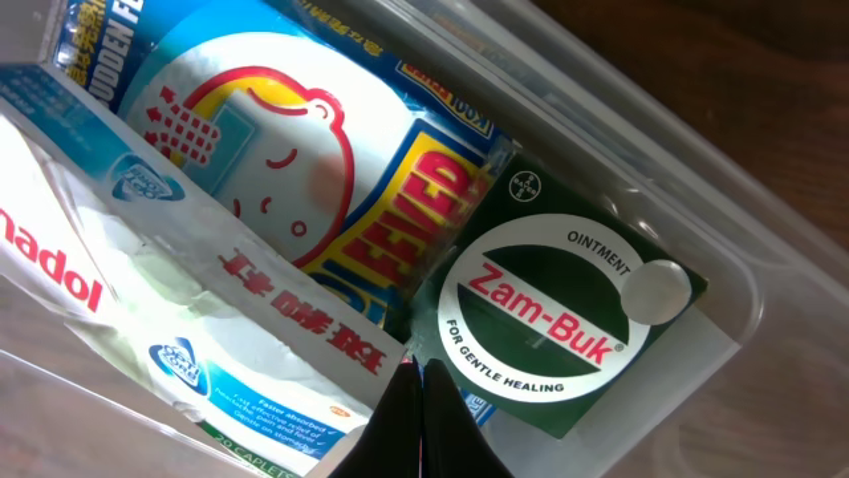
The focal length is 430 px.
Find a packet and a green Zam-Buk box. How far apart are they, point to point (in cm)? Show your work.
Packet: at (340, 158), depth ≈ 12.5 cm
Green Zam-Buk box: at (552, 296), depth ≈ 11.4 cm
Offset in the image plane ≈ 7.0 cm
Depth offset = 12.5 − 11.4 = 1.1 cm
Straight-line distance = √(offset in the image plane² + depth offset²) = √(7.0² + 1.1²) = 7.1 cm
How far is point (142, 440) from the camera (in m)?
0.206
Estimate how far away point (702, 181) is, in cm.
15.5
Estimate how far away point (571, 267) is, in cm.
11.2
